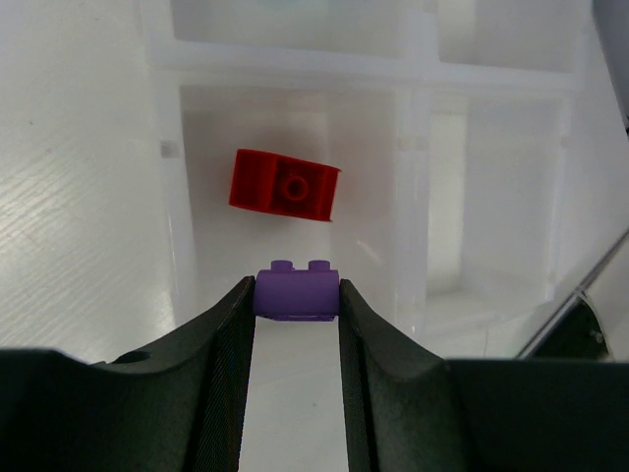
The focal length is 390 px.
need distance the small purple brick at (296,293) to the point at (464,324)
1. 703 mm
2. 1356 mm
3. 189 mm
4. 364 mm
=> 3
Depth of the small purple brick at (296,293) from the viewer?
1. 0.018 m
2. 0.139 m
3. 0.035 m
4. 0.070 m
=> 2
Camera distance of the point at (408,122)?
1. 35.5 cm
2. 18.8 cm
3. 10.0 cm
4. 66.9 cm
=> 2
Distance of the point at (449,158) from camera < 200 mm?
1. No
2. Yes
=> 1
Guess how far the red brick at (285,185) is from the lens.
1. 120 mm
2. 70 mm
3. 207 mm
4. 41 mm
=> 3
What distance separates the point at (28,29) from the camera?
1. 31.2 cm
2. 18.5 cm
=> 2
